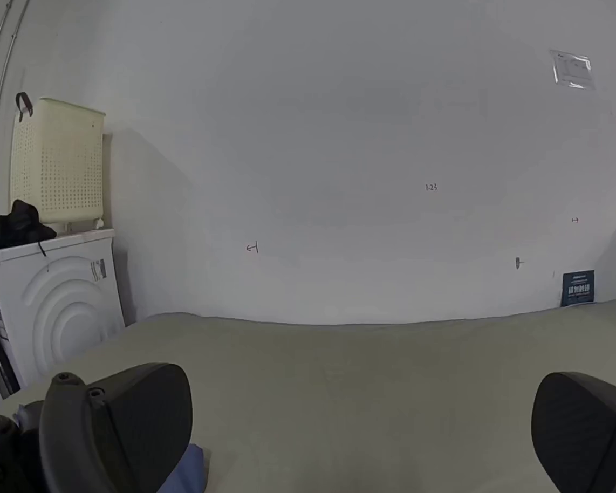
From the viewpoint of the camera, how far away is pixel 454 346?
0.772 meters

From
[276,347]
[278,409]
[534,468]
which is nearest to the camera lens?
[534,468]

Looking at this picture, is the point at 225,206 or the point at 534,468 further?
the point at 225,206

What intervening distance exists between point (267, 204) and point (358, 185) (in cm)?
32.7

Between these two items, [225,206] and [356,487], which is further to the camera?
[225,206]

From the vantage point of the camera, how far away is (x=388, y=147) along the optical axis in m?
0.972

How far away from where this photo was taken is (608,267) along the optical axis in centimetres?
85.0

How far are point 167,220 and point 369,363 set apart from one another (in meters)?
0.937

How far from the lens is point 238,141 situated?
42.11 inches

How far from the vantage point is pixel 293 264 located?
1.094 m

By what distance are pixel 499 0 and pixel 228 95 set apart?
1161mm

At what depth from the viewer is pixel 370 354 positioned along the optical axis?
796 millimetres

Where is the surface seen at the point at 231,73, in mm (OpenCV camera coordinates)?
(-318, -647, 1034)

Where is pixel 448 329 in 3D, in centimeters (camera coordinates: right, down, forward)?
(44.3, 27.7, 89.1)

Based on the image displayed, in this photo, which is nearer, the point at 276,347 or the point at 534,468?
the point at 534,468

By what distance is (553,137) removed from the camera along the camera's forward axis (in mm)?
843

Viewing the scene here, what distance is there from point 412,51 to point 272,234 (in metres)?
0.835

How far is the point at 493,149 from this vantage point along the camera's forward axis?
2.958ft

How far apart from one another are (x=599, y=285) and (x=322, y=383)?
3.920ft

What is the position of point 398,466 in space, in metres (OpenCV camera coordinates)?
(0.124, 0.351, 0.389)

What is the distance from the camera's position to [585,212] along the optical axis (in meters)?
0.851

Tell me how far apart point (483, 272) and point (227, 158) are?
1024mm

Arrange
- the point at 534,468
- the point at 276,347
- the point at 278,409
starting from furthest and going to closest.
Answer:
1. the point at 276,347
2. the point at 278,409
3. the point at 534,468
